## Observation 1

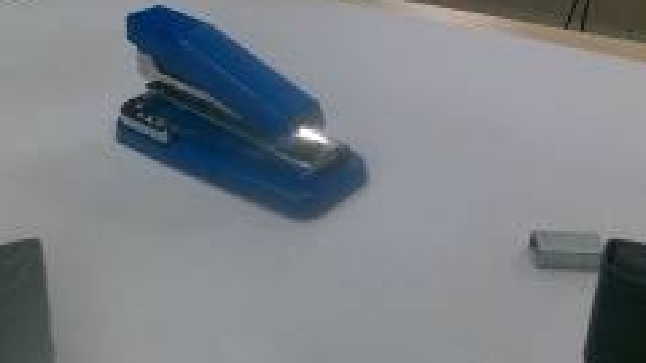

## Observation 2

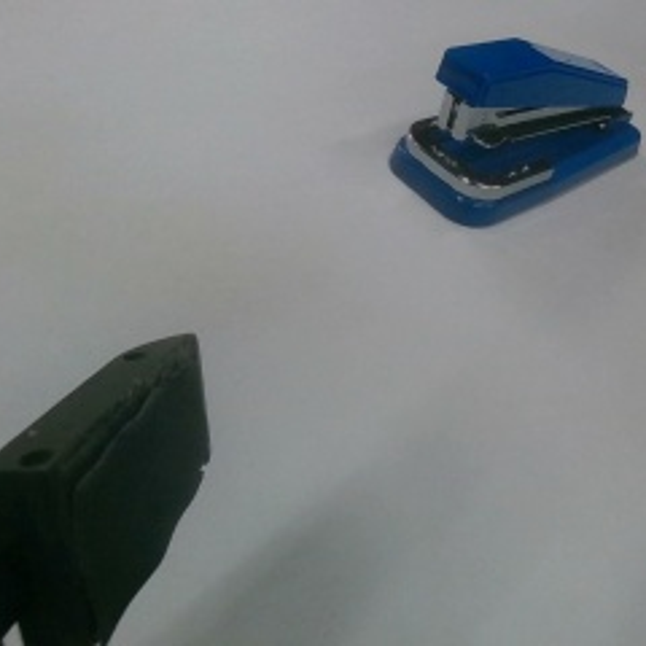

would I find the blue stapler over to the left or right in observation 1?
Left
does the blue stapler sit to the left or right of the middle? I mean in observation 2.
Right
